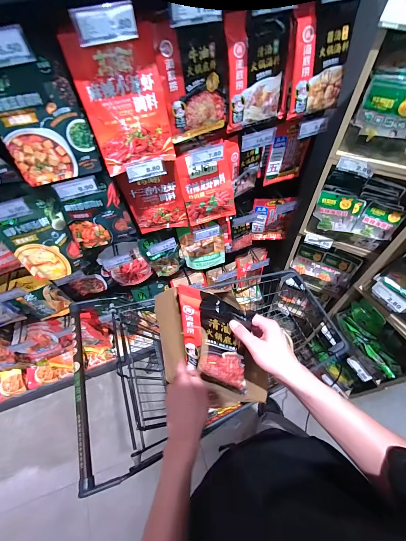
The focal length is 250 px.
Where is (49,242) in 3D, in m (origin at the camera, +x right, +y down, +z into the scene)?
(-0.456, -0.082, 0.729)

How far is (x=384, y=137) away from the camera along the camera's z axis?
558 mm

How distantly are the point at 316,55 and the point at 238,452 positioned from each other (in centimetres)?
87.5

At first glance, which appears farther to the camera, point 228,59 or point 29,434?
point 29,434

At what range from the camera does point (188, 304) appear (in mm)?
481

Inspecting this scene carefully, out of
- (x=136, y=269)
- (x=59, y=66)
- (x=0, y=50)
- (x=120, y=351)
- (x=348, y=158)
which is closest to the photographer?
(x=0, y=50)

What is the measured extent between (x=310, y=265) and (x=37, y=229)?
1021mm

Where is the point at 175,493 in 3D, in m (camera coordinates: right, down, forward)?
(-0.039, 0.320, 0.352)

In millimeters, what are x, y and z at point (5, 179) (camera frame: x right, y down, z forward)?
(-485, -225, 605)

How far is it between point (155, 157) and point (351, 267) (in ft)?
2.817

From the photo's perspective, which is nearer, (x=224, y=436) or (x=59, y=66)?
(x=59, y=66)

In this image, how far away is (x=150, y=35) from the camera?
0.487 metres

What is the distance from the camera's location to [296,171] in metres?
0.923

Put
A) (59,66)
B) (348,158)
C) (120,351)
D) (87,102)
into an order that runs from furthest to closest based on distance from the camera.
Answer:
(120,351) → (348,158) → (87,102) → (59,66)

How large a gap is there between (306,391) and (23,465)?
72.41 inches

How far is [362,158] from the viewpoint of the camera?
0.623m

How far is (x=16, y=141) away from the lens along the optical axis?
20.40 inches

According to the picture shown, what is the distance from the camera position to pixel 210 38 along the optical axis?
1.696 ft

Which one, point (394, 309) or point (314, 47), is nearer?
point (314, 47)

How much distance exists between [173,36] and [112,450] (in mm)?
1815

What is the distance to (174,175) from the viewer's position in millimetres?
738

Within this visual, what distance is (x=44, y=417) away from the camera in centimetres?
149.3

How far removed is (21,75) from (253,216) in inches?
28.67
